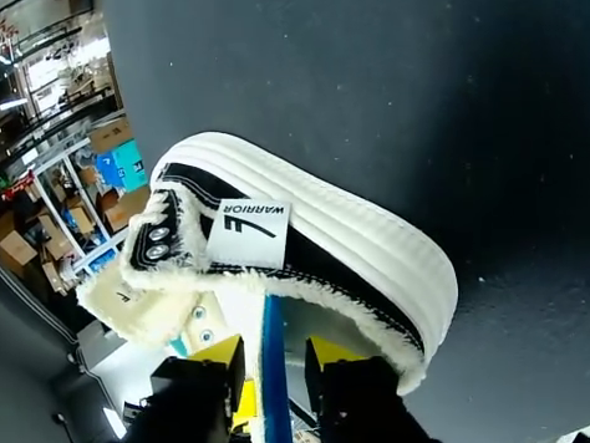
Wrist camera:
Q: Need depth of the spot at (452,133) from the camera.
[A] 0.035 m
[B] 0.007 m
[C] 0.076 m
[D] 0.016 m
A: [C] 0.076 m
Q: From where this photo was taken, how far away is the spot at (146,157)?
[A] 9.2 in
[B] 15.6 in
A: [B] 15.6 in
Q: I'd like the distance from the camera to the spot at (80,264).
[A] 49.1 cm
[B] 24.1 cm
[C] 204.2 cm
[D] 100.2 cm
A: [C] 204.2 cm
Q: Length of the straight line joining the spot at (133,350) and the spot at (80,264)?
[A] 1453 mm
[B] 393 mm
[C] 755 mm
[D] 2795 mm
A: [A] 1453 mm
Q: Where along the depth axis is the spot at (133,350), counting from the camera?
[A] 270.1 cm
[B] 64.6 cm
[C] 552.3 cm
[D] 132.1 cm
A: [A] 270.1 cm
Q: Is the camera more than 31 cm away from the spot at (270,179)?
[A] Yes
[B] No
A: [B] No
